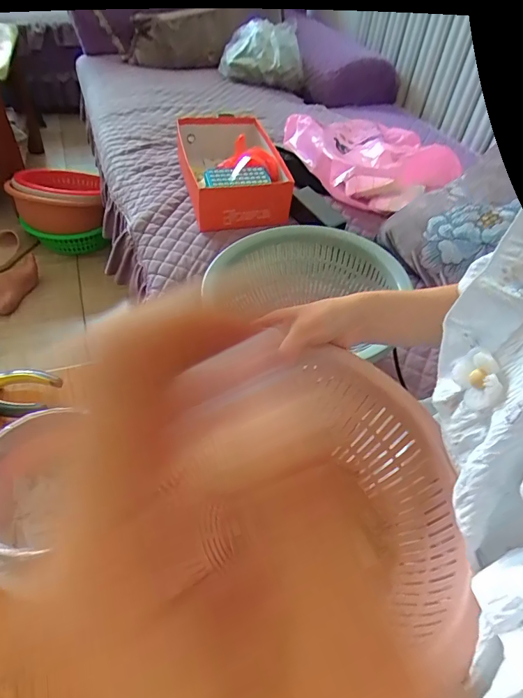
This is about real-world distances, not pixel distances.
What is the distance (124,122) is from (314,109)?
1.811ft

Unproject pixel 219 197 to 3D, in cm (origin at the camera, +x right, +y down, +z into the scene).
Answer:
(-7.8, -28.1, 75.9)

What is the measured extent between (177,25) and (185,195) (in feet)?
2.43

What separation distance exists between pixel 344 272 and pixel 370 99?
1.03 metres

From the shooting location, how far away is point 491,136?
1141 mm

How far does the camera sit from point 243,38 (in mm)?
1222

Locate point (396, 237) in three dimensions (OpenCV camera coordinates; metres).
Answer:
(0.239, -0.197, 0.727)

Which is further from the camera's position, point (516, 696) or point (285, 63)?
point (285, 63)

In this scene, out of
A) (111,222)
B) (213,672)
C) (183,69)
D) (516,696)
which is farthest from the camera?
(183,69)

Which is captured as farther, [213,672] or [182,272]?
[182,272]

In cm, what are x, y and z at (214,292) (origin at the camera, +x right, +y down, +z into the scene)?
(-7.3, -8.8, 63.3)

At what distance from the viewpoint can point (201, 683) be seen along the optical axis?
31.2cm

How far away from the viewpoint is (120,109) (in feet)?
3.59

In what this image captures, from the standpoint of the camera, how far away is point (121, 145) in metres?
1.05

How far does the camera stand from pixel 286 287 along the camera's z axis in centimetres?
68.6

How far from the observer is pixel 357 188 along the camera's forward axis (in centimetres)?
88.2

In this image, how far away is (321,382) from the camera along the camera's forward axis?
1.357 ft

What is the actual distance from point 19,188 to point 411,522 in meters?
1.41

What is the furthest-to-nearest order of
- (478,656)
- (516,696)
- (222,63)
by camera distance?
(222,63)
(478,656)
(516,696)

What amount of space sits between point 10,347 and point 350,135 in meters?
1.04

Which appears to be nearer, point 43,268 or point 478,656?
point 478,656

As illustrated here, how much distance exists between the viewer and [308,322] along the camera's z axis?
0.39 m

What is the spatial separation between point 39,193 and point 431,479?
132.3 centimetres
